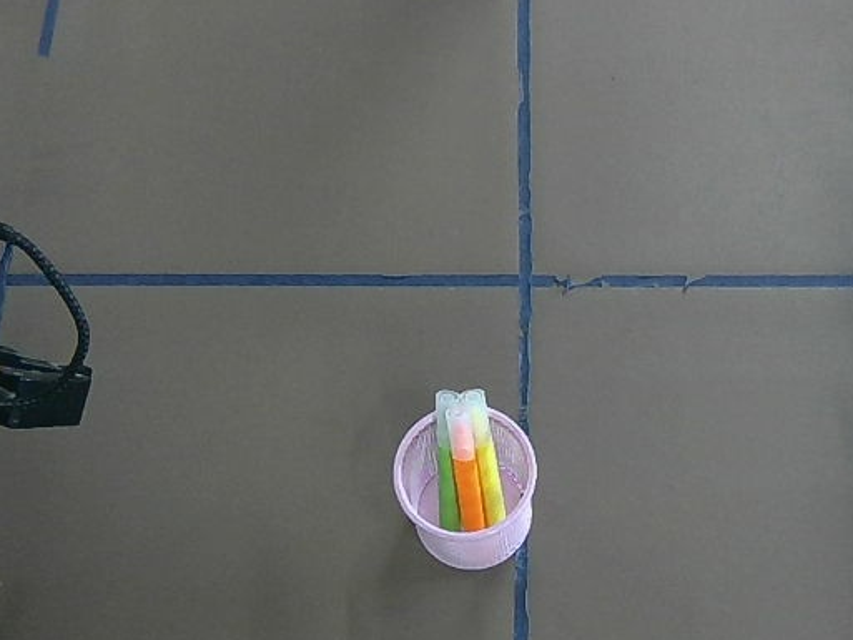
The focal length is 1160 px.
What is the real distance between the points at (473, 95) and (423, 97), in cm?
4.1
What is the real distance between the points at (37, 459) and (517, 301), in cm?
37.0
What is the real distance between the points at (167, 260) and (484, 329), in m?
0.253
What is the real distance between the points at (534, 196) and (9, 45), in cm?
46.4
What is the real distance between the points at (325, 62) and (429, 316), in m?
0.256
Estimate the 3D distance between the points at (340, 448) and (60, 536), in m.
0.204
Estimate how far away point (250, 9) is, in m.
0.986
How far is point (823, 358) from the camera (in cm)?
87.9
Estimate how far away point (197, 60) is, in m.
0.969
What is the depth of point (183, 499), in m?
0.833
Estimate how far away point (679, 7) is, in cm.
98.8
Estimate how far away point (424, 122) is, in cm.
94.5
